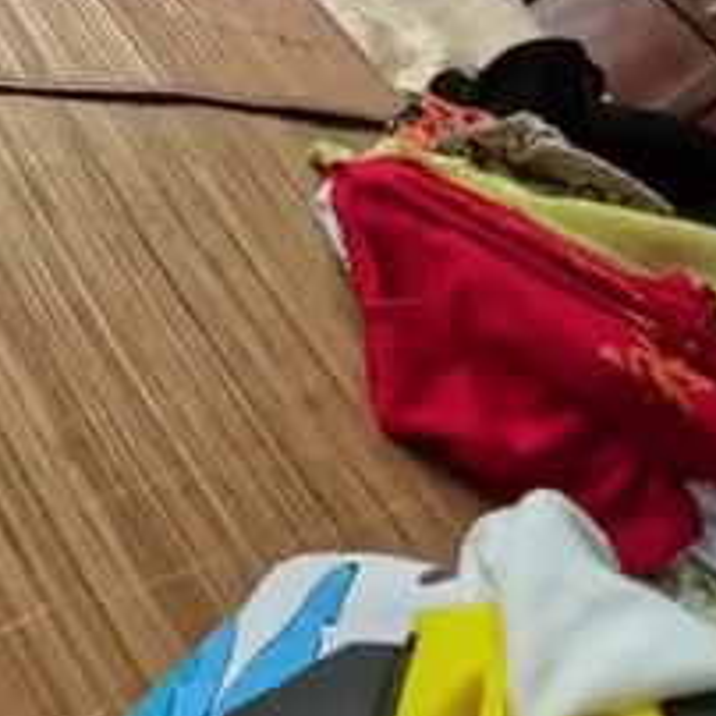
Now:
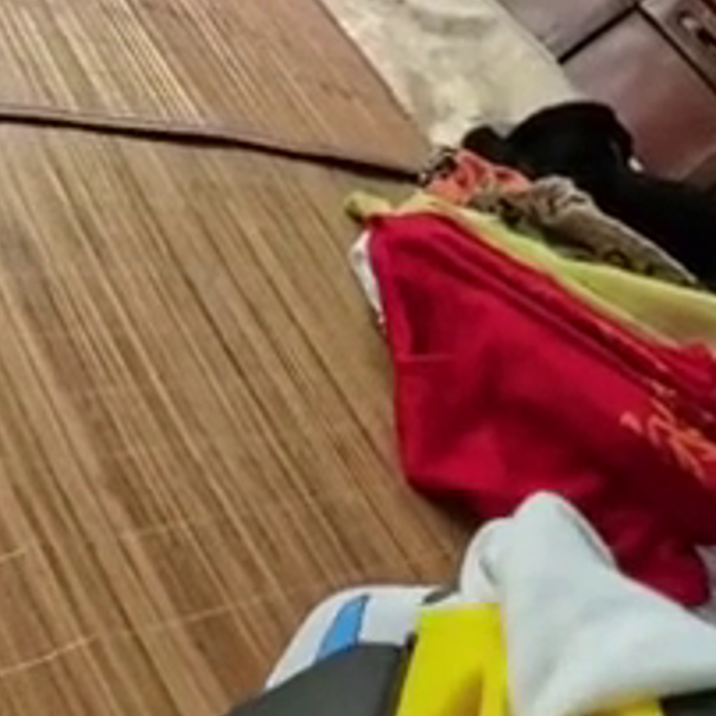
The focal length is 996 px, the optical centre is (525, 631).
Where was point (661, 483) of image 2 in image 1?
[645, 418]
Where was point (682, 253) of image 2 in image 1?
[659, 183]
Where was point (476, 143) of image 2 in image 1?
[443, 87]
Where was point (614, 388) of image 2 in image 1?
[592, 322]
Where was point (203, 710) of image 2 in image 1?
[172, 677]
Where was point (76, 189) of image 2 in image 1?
[26, 156]
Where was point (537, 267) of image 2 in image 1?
[507, 205]
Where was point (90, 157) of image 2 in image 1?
[39, 123]
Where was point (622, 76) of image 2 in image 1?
[595, 15]
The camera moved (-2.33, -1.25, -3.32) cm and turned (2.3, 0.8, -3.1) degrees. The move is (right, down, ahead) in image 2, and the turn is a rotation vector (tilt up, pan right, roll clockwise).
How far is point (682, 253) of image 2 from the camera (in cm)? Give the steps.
Match in image 1: (659, 183)
Lens distortion: too large to triangulate
Depth by eye ≈ 117.5 cm
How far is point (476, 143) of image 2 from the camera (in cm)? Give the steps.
Match in image 1: (443, 87)
Lens distortion: too large to triangulate
Depth by eye ≈ 138.7 cm
